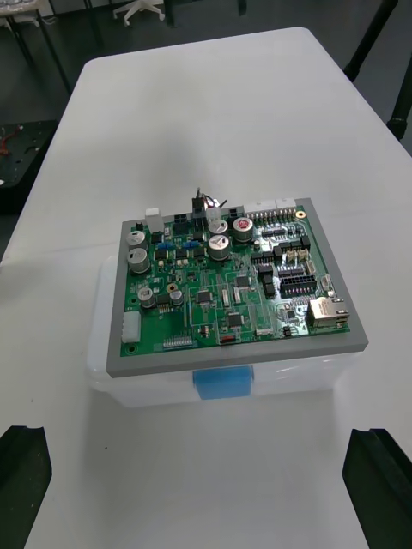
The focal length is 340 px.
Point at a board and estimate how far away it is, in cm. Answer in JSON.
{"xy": [233, 300], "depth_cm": 27.3}
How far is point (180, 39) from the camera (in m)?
3.205
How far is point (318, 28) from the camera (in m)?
3.109
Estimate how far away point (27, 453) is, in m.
0.080
